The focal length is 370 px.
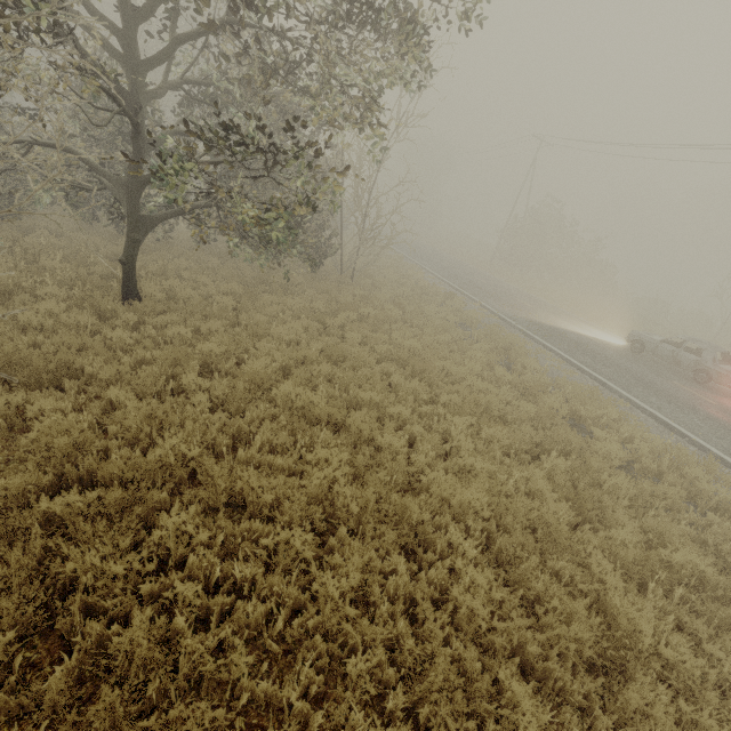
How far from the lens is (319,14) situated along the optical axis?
5.92 m

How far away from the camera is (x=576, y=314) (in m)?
23.2

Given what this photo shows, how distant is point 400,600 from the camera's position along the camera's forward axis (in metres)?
3.89

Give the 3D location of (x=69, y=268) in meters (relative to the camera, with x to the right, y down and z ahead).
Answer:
(-7.62, -2.48, 9.39)

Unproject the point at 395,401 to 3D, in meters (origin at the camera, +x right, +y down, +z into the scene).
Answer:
(0.66, 0.79, 7.98)

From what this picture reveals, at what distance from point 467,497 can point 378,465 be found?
1.63 metres

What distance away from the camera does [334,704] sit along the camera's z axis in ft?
10.4

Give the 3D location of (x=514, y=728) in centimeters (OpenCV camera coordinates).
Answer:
(128, 311, 313)

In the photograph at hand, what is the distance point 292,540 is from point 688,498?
7859mm

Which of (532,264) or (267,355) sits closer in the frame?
(267,355)

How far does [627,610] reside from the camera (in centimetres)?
407

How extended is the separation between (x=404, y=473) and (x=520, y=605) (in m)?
2.19

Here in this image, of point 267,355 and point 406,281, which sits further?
point 406,281

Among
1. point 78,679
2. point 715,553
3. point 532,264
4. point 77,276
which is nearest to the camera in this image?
point 78,679

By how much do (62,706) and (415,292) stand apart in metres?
16.0

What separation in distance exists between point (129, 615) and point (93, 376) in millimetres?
4581

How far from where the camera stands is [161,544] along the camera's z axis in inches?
162

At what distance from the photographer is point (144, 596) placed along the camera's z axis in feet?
11.6

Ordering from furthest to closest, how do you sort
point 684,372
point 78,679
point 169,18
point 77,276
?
1. point 684,372
2. point 77,276
3. point 169,18
4. point 78,679

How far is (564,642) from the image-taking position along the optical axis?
12.3 feet

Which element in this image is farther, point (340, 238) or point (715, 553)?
point (340, 238)
